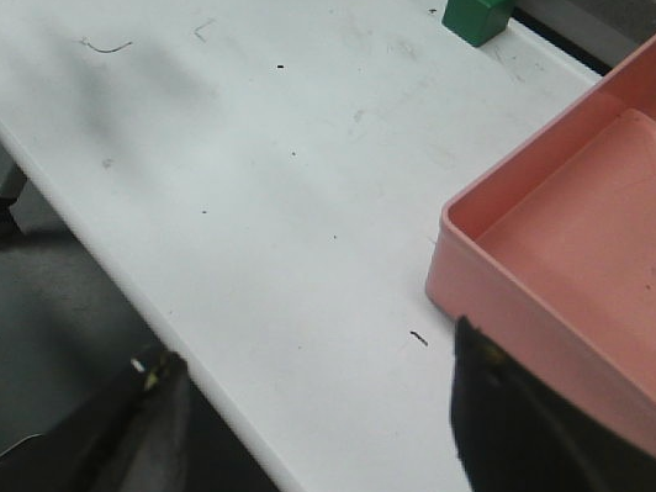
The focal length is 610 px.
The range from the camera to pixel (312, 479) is 39.2 cm.
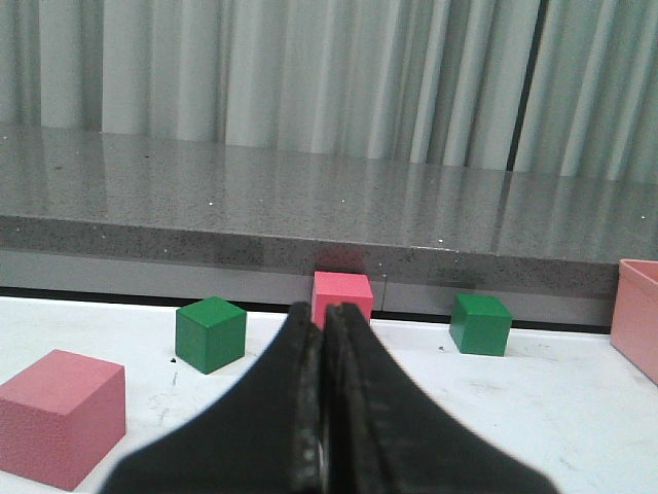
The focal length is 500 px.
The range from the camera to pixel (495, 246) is 60.9 cm.
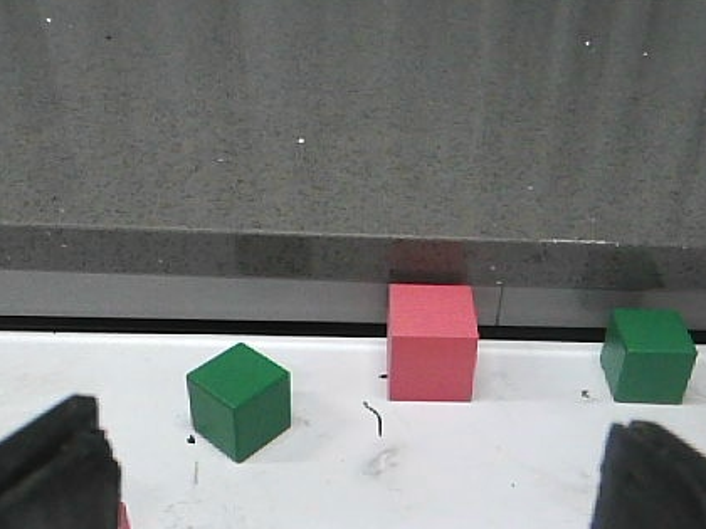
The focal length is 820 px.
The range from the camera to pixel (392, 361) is 55.9 cm.
